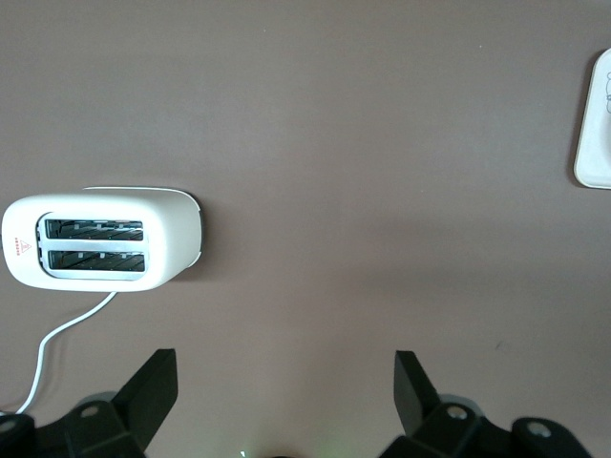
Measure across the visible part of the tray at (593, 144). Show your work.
True size ≈ 18.7 cm
Opposite edges: (591, 71), (591, 187)
Size in the image = 187 - 71 = 116 px
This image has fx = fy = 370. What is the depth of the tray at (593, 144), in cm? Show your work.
Depth = focal length * true size / size in the image = 370 * 18.7 / 116 = 59.6 cm
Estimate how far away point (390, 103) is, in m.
0.60
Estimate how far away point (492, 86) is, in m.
0.60
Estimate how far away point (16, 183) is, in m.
0.63
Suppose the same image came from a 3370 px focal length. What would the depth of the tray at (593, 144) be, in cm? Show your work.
Depth = focal length * true size / size in the image = 3370 * 18.7 / 116 = 543.3 cm
